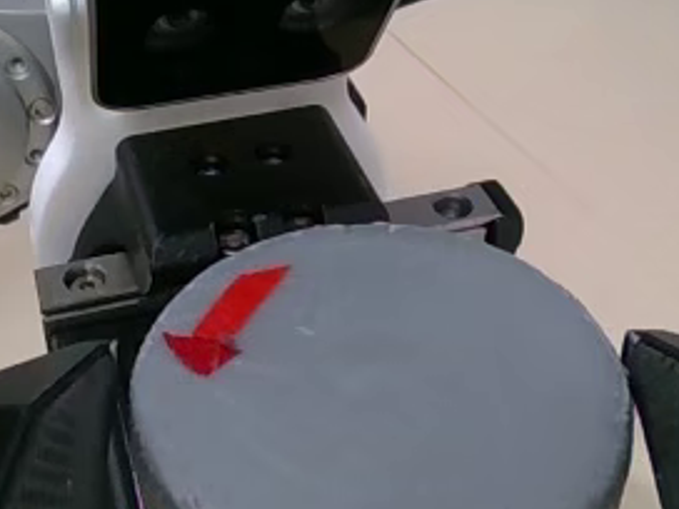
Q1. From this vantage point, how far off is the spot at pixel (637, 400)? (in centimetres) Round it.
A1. 10

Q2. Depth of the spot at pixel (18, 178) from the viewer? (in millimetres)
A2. 209

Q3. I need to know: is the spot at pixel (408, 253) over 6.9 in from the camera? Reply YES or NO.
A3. NO

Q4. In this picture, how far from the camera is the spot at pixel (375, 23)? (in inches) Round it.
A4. 5

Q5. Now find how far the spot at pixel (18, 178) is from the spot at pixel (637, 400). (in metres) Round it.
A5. 0.15

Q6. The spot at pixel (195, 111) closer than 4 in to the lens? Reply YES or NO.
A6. NO

